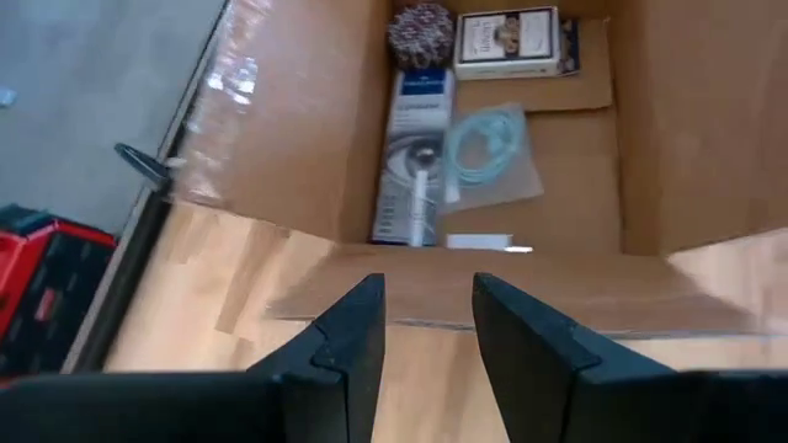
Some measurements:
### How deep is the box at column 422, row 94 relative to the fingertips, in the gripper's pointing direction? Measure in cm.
28.4

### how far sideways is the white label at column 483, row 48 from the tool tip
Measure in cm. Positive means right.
+6.6

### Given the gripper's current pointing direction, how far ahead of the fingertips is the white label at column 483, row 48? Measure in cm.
29.4

